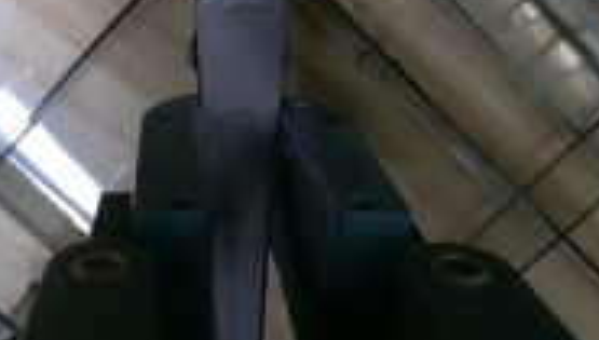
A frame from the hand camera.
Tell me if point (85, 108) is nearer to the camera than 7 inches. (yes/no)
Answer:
yes
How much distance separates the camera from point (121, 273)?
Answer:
2.7 inches
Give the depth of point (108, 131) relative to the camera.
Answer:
4.8 inches
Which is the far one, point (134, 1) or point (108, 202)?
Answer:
point (134, 1)
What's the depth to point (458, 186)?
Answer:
5.3 inches
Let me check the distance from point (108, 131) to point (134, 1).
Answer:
0.9 inches
